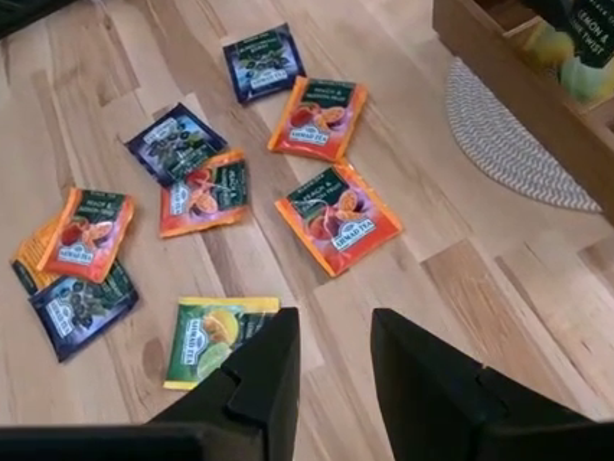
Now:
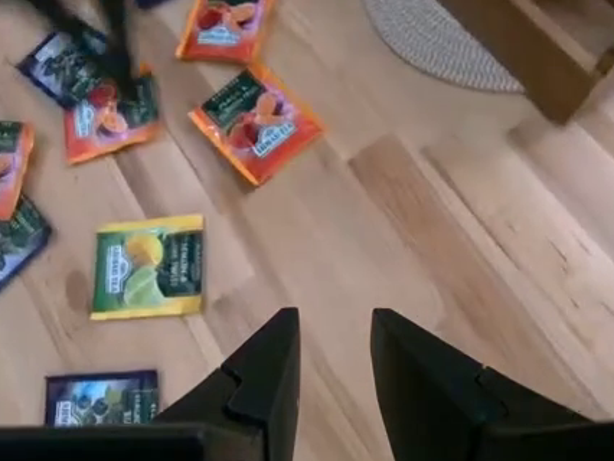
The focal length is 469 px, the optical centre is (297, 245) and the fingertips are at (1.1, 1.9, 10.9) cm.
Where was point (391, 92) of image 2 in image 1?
[468, 201]
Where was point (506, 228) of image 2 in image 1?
[581, 347]
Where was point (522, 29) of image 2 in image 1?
[601, 156]
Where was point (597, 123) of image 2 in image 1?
out of view
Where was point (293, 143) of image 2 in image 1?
[371, 240]
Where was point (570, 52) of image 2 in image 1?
out of view
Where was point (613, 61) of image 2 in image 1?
out of view
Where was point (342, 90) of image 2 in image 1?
[420, 193]
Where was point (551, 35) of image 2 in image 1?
out of view
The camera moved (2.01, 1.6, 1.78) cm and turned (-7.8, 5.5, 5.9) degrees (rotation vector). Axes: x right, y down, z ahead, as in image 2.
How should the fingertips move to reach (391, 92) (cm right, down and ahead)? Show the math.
Same point in image 1: (468, 201)
Lens distortion: small
Corrected for the turn = (468, 201) rotated by (7.8, -5.5, -5.9) degrees = (413, 123)
Parallax in y = 123 - 92 = 31 px
Pixels from centre = 123 - 245 = -122 px
Depth = (focal length * move down - pixels from centre * move ahead) / parallax = (469 * 1.6 - (-122) * 1.78) / 31 = (750.4 - (-217.16)) / 31 = 967.56 / 31 = 31.2 cm
Right of the camera = (x - centre x) * depth / focal length = (391 - 297) * 31.2 / 469 = 6.3 cm
Down from the camera = (y - centre y) * depth / focal length = (92 - 245) * 31.2 / 469 = -10.2 cm
Offset = (right, down, depth) - fingertips = (6.3, -10.2, 31.2) - (1.1, 1.9, 10.9) = (5.2, -12.1, 20.3) cm
Between the fingers? no
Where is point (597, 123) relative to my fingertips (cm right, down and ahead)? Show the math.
Same point in image 1: out of view, so can't triangulate
Depth: about 29.0 cm
Right of the camera: about 18.7 cm
Down from the camera: about -7.7 cm
Offset = (right, down, depth) - fingertips = (18.7, -7.7, 29.0) - (1.1, 1.9, 10.9) = (17.6, -9.6, 18.1) cm
Between the fingers? no
